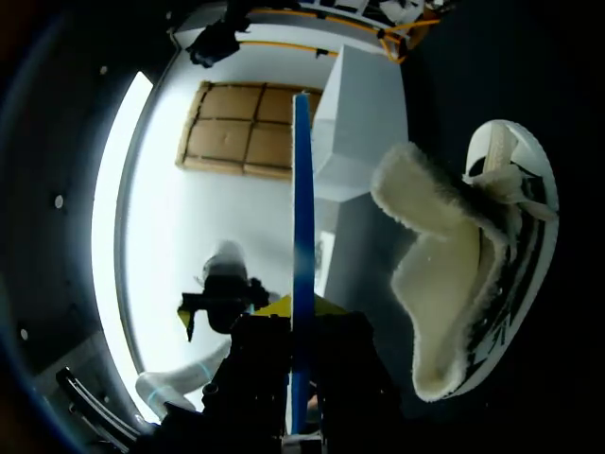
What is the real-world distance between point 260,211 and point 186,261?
0.776 m

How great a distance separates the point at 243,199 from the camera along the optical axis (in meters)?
1.497

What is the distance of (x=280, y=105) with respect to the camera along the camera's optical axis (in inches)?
53.25

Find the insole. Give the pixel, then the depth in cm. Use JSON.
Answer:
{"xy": [302, 188], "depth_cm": 8.5}

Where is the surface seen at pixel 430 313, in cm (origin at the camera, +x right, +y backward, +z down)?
(10.9, -13.1, 7.6)

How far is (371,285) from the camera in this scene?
1.227 ft

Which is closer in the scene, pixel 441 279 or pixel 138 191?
pixel 441 279

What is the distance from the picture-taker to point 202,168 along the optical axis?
139.2 cm

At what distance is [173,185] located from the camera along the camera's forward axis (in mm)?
1451

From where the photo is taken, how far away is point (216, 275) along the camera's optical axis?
0.293 meters

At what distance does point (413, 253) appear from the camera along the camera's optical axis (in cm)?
13.3

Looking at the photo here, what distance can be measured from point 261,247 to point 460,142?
146.7 cm

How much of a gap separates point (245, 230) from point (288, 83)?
1345 mm

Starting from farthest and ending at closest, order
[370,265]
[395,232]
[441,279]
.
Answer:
[370,265] > [395,232] > [441,279]

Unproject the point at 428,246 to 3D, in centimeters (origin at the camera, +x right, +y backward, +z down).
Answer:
(9.4, -12.6, 1.7)

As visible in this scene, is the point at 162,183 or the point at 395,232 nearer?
the point at 395,232

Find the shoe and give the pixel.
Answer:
(516, 218)

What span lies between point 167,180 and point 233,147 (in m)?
0.705

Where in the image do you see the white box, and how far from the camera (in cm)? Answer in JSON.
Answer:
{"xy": [365, 124], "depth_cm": 29.2}

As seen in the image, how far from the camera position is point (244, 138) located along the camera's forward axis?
135.1 cm
